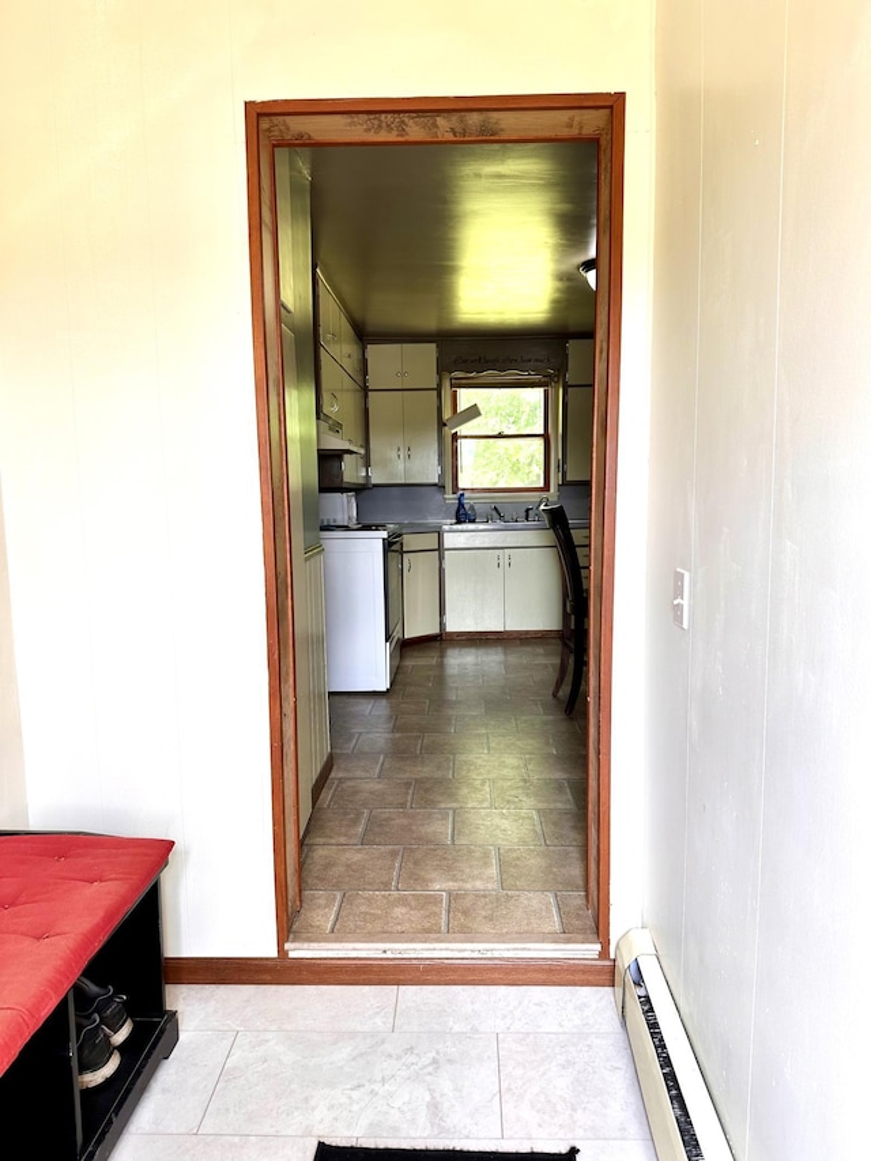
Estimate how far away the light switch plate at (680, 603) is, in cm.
150.4
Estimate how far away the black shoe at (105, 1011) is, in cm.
164.7
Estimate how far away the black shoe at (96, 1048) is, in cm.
154.7
